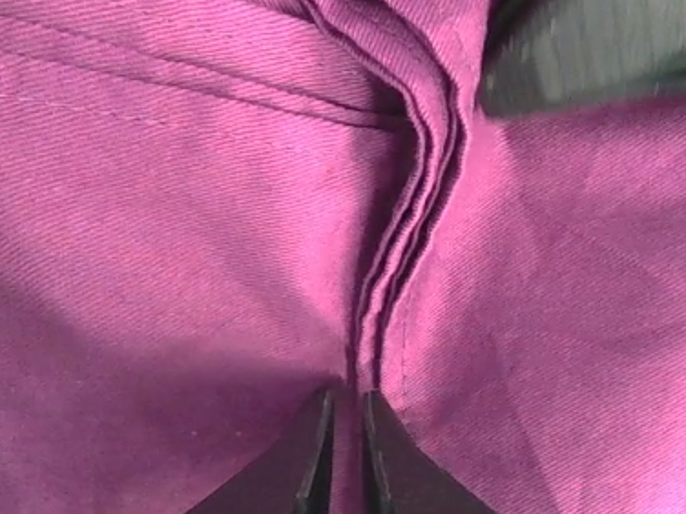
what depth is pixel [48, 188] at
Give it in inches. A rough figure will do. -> 4 in
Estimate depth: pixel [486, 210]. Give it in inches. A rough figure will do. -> 6 in
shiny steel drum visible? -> no
